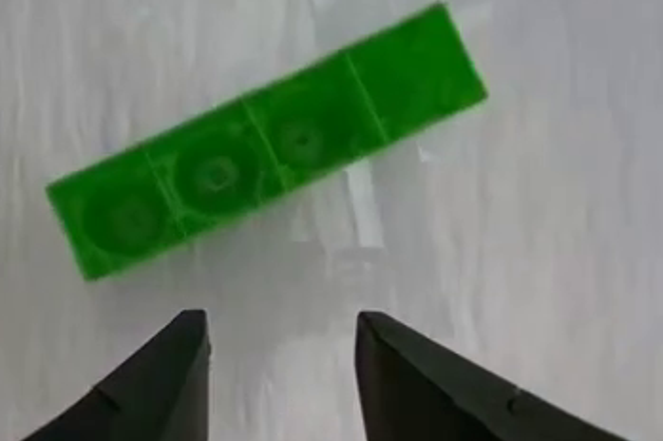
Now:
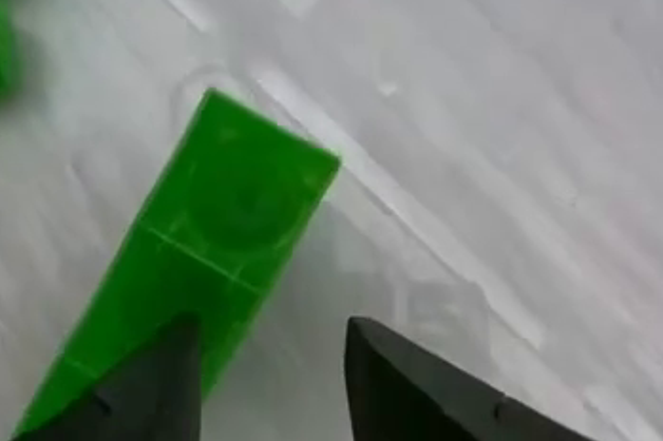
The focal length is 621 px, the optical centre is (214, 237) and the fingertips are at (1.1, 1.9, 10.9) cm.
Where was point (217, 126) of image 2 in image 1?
[414, 39]
